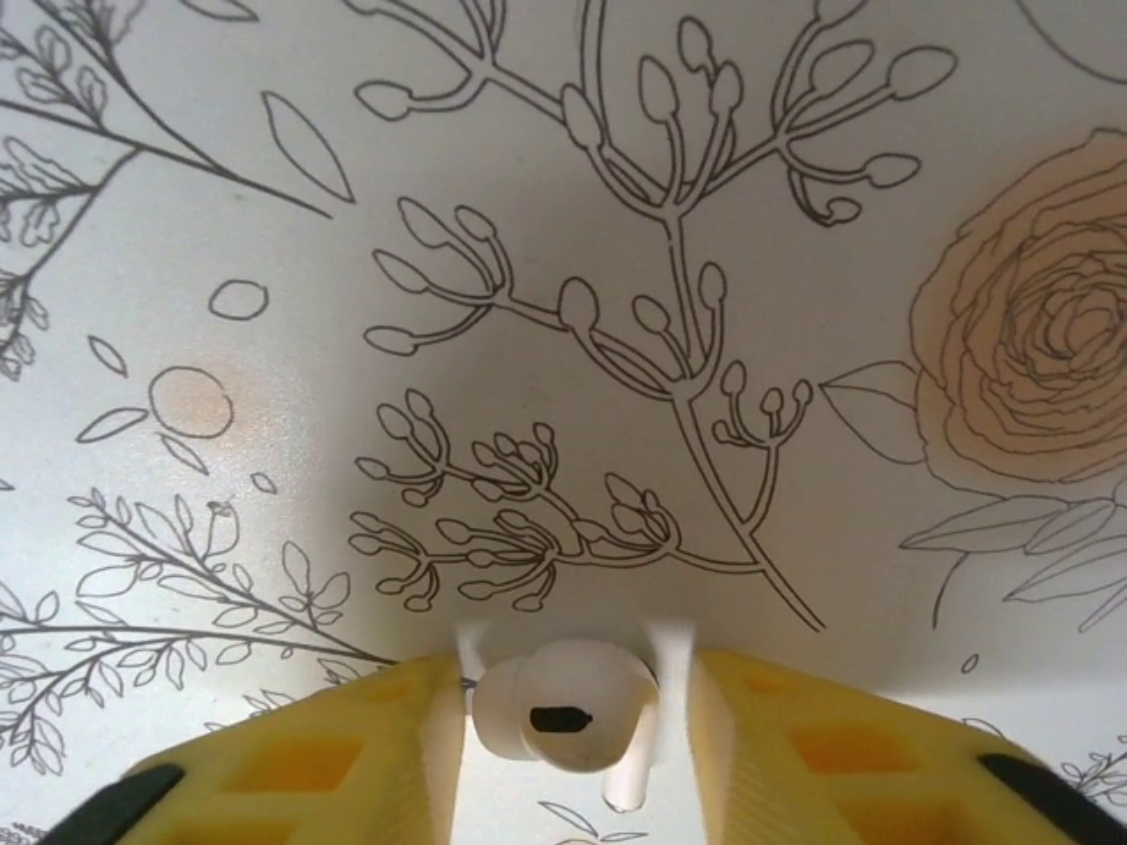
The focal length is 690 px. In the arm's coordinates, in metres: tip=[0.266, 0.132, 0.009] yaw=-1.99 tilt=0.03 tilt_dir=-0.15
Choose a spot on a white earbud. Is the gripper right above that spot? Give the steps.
White earbud: pixel (550, 701)
Going straight down, the gripper lands at: (577, 683)
Offset right in the picture: about -0.003 m
Offset up in the picture: about 0.005 m (measured parallel to the ground, though from here the point appears below the landing spot)
Picture right, in the arm's axes = (cos(yaw), sin(yaw)) = (cos(-1.99), sin(-1.99)) = (-0.407, -0.913)
Picture up, in the arm's axes = (-sin(yaw), cos(yaw)) = (0.913, -0.407)
Move = offset right * picture right + offset up * picture up = -0.003 * (-0.407, -0.913) + 0.005 * (0.913, -0.407) = (0.006, 0.001) m
Target = tip + move = (0.266, 0.132) + (0.006, 0.001) = (0.272, 0.133) m
Distance to move = sqrt(0.006^2 + 0.001^2) = 0.006 m
Lined up (within 0.02 m)? 0.006 < 0.02, so yes
